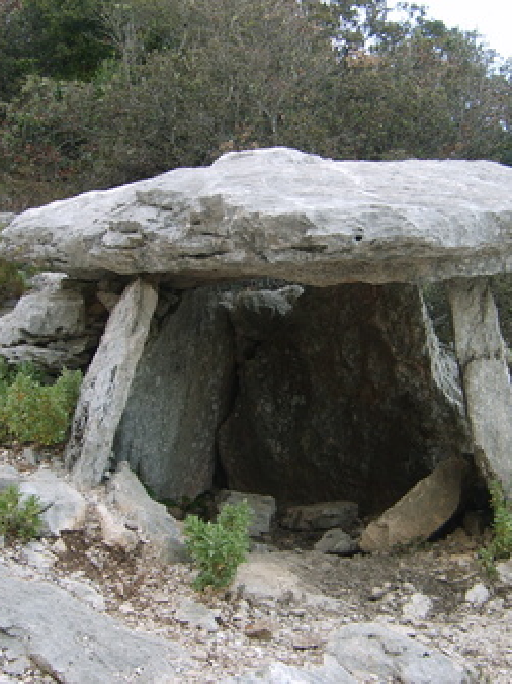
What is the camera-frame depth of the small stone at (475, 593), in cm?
515.2
